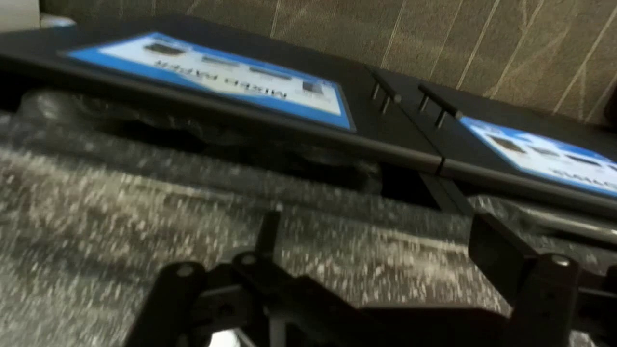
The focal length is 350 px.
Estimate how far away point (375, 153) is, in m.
0.355
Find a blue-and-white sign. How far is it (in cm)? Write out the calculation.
Pixel: (153, 56)
Endpoints: (106, 43), (345, 105)
Size in pixels = sqrt((345 - 106)^2 + (105 - 43)^2) = 247 px
Real size ≈ 28.6 cm
Depth = focal length * real size / size in pixels = 350 * 28.6 / 247 = 40.5 cm
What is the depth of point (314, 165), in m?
0.388
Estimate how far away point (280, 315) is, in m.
0.091
